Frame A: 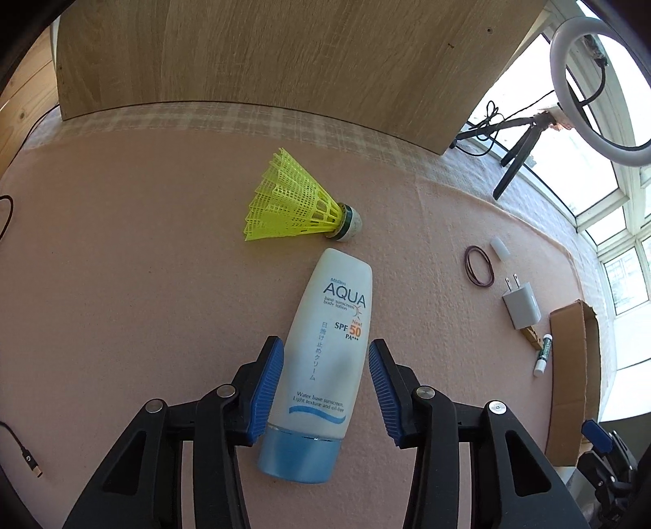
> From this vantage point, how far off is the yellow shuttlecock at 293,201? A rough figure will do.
0.13m
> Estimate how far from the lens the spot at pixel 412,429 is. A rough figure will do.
0.06m
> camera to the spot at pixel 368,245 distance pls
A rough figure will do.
0.20m
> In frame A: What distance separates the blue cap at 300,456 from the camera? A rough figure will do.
0.10m
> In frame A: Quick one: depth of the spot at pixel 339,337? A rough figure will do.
0.14m
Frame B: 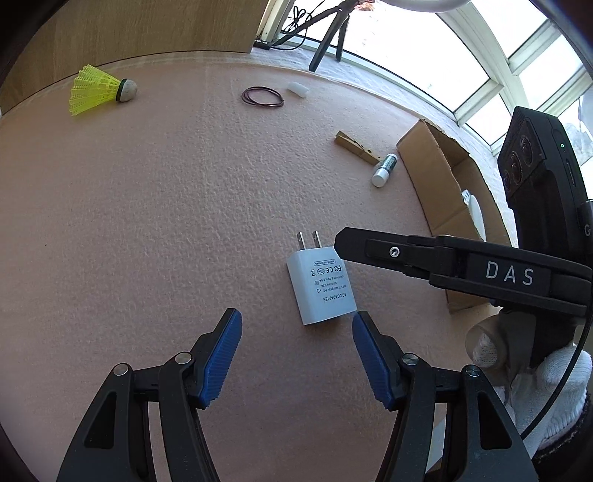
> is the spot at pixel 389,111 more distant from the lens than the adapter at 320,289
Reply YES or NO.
YES
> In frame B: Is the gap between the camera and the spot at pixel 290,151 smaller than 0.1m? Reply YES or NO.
NO
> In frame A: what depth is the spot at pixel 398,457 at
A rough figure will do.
0.14m
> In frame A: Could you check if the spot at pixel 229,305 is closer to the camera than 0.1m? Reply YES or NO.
NO
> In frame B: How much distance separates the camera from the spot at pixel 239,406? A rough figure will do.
0.11m
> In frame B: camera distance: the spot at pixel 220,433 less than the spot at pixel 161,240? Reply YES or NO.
YES
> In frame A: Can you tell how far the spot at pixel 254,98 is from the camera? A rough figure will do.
0.22m
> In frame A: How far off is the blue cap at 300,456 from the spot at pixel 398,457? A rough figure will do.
0.09m
